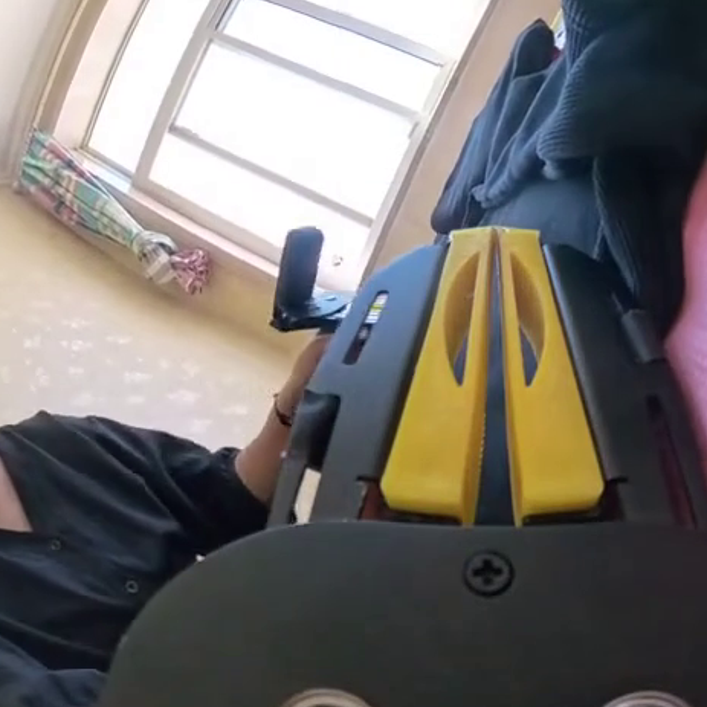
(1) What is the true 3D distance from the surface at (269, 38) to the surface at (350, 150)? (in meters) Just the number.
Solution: 0.98
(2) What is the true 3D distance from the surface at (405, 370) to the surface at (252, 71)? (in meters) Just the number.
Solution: 2.98
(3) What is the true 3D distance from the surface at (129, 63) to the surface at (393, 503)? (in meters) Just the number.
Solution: 3.76
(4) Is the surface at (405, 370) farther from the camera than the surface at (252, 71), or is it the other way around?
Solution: surface at (252, 71)
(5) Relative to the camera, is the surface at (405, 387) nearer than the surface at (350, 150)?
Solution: Yes
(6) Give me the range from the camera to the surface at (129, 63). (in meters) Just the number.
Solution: 2.63
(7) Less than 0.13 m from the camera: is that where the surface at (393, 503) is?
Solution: Yes
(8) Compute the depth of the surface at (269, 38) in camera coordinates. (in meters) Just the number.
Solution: 2.29
